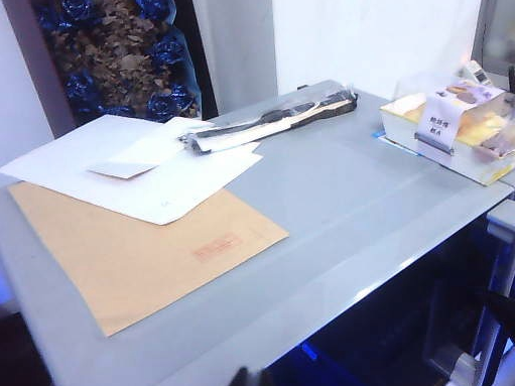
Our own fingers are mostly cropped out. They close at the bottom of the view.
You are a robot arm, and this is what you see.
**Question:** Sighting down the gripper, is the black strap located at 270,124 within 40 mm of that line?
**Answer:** No

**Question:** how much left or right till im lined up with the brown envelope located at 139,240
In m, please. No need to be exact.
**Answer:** 0.11 m to the left to line up with the brown envelope located at 139,240.

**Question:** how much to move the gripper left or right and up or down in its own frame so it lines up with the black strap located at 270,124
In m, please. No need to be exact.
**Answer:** The in-plane displacement from the gripper axis to the black strap located at 270,124 amounts to 0.02 m to the left and 0.10 m down.

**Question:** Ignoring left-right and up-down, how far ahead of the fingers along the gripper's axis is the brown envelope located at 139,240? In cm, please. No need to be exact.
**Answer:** Roughly 22 cm.

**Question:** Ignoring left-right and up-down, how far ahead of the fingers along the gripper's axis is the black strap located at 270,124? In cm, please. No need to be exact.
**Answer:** About 41 cm along the axis.

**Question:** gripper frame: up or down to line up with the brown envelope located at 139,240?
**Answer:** In the end effector's frame, the vertical direction toward the brown envelope located at 139,240 is down.

